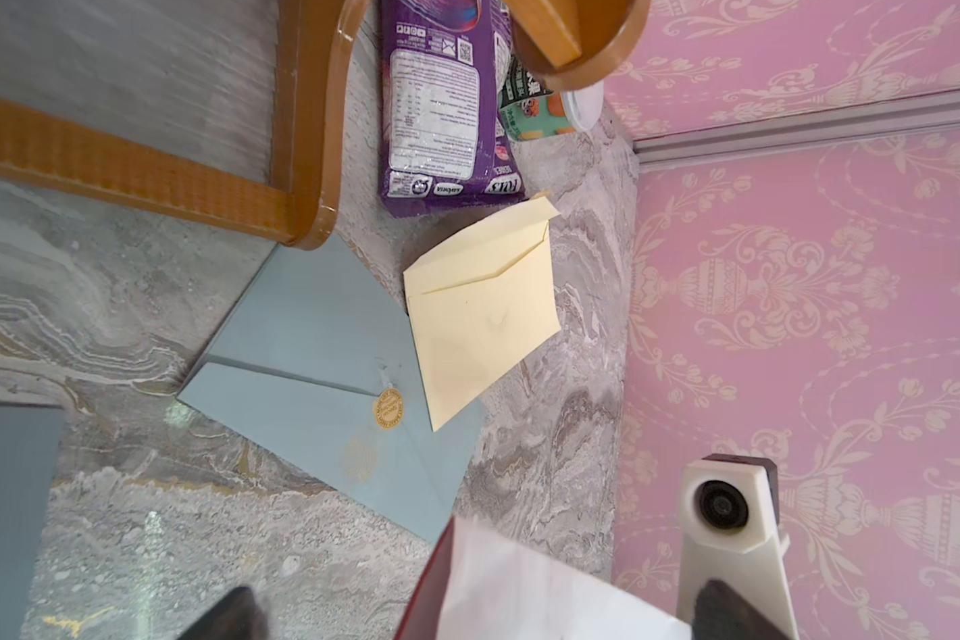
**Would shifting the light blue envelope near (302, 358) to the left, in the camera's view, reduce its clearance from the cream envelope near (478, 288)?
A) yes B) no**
B

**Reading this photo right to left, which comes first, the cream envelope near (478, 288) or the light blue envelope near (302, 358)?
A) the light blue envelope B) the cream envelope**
B

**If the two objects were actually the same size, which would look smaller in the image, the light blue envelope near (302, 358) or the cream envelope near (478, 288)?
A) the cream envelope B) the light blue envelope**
A

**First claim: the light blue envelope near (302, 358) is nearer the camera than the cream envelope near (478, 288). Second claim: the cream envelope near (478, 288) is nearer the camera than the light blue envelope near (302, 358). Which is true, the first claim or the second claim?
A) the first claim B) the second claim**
A

